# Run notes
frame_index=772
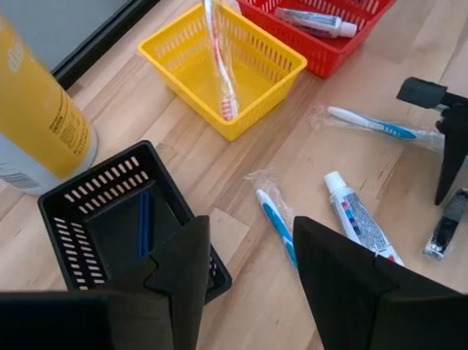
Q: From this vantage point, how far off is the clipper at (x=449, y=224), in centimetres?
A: Estimated at 28.9 centimeters.
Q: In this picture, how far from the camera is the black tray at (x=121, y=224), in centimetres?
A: Depth: 31.2 centimeters.
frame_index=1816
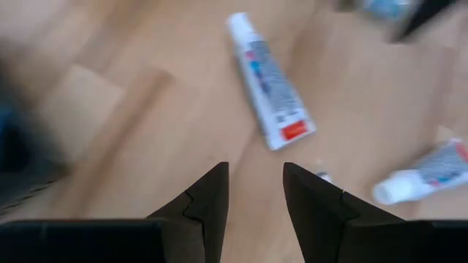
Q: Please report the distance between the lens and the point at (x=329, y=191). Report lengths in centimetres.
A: It's roughly 7.4 centimeters from the lens.
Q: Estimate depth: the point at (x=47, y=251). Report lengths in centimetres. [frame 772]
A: That's 30.6 centimeters.
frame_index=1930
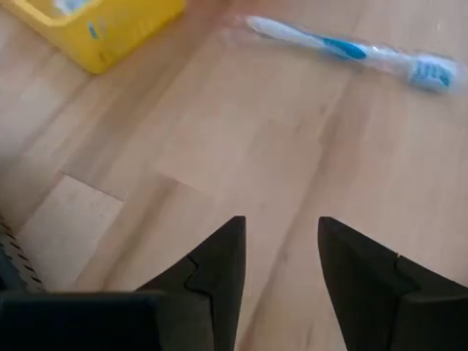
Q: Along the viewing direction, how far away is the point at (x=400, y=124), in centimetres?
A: 21.5 centimeters from the camera.
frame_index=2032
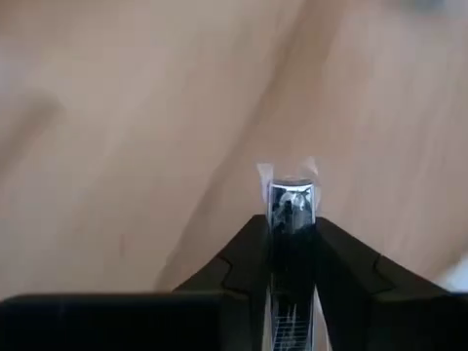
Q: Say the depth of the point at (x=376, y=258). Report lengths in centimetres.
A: 7.0 centimeters.
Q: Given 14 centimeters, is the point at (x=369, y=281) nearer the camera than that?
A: Yep.
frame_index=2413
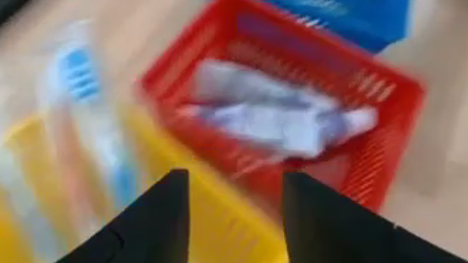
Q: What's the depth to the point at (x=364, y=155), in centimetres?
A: About 29.2 centimeters from the camera.
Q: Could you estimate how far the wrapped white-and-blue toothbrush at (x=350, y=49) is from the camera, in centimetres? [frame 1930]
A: It's about 22.5 centimeters away.
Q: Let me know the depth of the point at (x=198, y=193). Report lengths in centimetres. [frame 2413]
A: Approximately 23.7 centimeters.
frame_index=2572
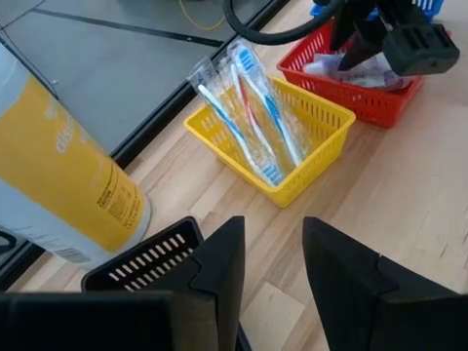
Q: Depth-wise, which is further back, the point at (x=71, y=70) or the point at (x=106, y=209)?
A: The more distant is the point at (x=71, y=70).
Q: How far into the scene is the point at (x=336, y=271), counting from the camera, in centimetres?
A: It's roughly 7.4 centimeters from the lens.
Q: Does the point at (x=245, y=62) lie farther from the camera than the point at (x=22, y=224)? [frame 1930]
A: Yep.
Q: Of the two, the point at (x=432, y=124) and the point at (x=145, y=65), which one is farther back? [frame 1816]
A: The point at (x=432, y=124) is further.
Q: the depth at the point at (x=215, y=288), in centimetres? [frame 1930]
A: I'd estimate 6.5 centimeters.
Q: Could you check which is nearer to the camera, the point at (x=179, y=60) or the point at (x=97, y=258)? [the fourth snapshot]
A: The point at (x=97, y=258).
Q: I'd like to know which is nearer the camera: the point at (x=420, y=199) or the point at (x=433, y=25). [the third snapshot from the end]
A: Closer: the point at (x=420, y=199)
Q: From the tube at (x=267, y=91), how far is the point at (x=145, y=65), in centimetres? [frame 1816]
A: Around 9.1 centimeters.
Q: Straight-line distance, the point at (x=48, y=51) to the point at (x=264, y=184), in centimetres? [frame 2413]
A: Best guess: 18.9 centimeters.
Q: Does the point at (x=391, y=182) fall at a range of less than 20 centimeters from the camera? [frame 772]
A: Nope.
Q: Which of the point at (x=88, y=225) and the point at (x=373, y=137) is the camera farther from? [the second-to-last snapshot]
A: It's the point at (x=373, y=137).
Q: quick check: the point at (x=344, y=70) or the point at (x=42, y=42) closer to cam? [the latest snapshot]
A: Going with the point at (x=344, y=70).
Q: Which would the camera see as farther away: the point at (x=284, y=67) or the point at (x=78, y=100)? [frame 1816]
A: The point at (x=284, y=67), by depth.
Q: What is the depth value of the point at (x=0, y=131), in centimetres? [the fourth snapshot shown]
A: 13.2 centimeters.
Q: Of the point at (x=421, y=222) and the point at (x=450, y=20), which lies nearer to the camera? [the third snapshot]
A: The point at (x=421, y=222) is closer to the camera.
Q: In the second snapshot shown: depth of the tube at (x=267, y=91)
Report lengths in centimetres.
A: I'd estimate 16.6 centimeters.
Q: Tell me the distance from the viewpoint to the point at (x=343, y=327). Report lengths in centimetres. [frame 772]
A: Maybe 7.2 centimeters.
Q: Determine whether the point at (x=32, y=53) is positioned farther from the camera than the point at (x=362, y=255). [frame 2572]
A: Yep.
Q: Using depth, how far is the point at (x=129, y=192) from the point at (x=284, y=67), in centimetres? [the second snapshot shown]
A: Around 14.6 centimeters.
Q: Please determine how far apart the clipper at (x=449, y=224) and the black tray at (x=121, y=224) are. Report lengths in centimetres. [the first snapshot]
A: My estimate is 30.8 centimeters.
